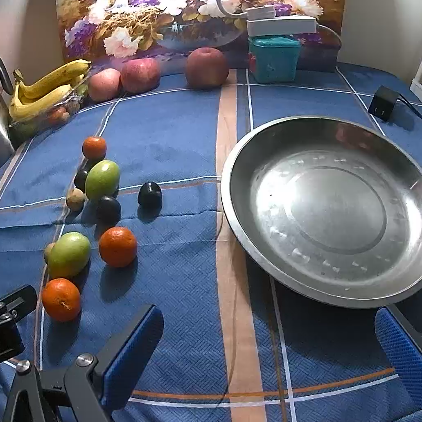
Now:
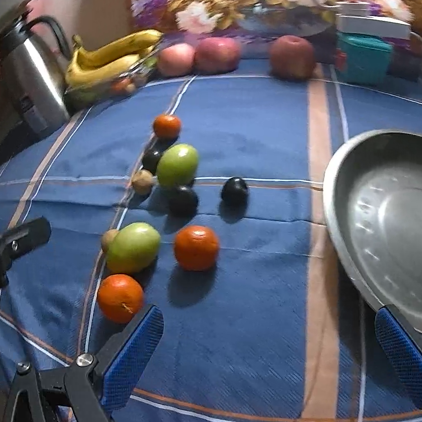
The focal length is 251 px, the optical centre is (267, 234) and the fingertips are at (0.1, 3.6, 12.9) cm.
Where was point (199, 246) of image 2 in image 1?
[117, 243]
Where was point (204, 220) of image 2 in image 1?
[125, 223]
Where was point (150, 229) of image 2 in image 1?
[81, 237]
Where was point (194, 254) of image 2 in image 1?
[114, 251]
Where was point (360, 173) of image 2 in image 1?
[261, 161]
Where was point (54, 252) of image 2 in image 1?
[9, 273]
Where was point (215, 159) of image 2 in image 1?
[135, 170]
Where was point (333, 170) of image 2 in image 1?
[230, 162]
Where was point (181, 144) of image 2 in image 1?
[104, 160]
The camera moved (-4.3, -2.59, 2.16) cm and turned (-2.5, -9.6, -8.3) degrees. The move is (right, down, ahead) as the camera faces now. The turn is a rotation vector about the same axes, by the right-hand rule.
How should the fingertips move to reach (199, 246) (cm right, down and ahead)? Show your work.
Match in image 1: (117, 243)
Lens distortion: large, but it mostly cancels out here
Corrected for the turn = (117, 243) rotated by (2.5, 9.6, 8.3) degrees = (170, 215)
Parallax in y = 215 - 246 = -31 px
Pixels from centre = 215 - 234 = -19 px
Depth = (focal length × move down - pixels from centre × move ahead) / parallax = (251 × (-2.59) - (-19) × 2.16) / (-31) = (-650.09 - (-41.04)) / (-31) = -609.05 / (-31) = 19.6 cm
Right of the camera = (x - centre x) × depth / focal length = (199 - 267) × 19.6 / 251 = -5.3 cm
Down from the camera = (y - centre y) × depth / focal length = (246 - 234) × 19.6 / 251 = 0.9 cm
From the fingertips = (right, down, depth) - fingertips = (-5.3, 0.9, 19.6) - (0.1, 3.6, 12.9) = (-5.4, -2.7, 6.7) cm
If I closed now, would that point be between the fingertips? no
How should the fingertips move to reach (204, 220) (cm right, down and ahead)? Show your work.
Match in image 1: (125, 223)
Lens distortion: too large to triangulate
Depth by eye ≈ 22.8 cm
Right of the camera ≈ -5.9 cm
Down from the camera ≈ -1.3 cm
From the fingertips = (right, down, depth) - fingertips = (-5.9, -1.3, 22.8) - (0.1, 3.6, 12.9) = (-6.0, -4.9, 9.9) cm
If I closed now, would that point be between the fingertips? no
